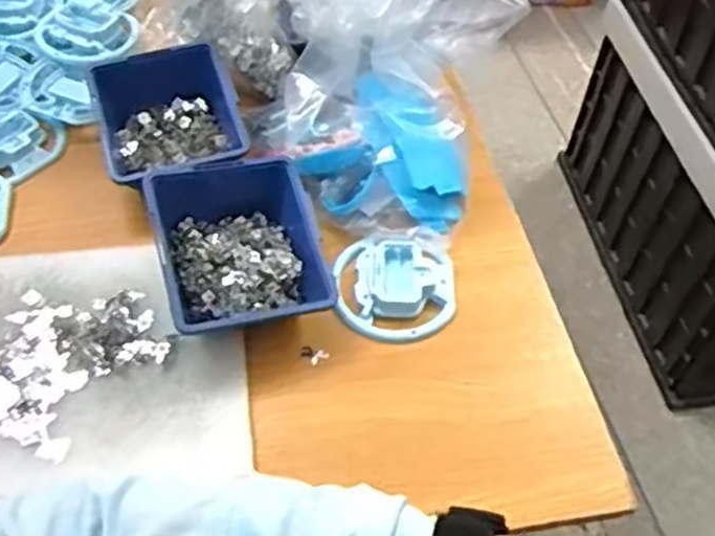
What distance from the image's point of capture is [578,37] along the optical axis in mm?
1927

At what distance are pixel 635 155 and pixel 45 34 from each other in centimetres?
101.2

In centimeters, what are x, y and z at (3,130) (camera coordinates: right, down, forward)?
(-32.7, -12.7, 67.9)

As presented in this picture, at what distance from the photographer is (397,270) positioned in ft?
1.96

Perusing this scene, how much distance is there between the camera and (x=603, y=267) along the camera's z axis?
57.77 inches

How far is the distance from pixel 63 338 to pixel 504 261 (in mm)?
352

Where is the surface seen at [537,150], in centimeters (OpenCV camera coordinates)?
(39.3, -25.7, 166.1)

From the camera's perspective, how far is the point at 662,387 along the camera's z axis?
1325 mm

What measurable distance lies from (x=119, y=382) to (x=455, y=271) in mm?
272

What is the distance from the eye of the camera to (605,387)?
1315 millimetres

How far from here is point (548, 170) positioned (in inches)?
64.29

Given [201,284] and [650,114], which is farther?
[650,114]

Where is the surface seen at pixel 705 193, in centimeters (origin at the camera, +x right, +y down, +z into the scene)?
(53.3, -11.5, 118.0)

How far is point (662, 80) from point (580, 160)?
1.146 ft

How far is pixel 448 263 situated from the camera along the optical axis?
23.94 inches

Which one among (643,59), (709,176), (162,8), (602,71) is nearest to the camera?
(162,8)

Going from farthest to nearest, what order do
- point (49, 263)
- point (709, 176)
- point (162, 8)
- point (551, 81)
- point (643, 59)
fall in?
point (551, 81) → point (643, 59) → point (709, 176) → point (162, 8) → point (49, 263)

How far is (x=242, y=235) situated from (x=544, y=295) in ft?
0.80

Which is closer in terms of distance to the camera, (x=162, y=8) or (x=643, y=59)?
(x=162, y=8)

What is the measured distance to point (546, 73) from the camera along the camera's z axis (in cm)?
184.6

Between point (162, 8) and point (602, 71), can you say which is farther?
point (602, 71)

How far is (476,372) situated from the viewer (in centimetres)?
55.9

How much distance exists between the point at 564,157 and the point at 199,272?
4.088ft
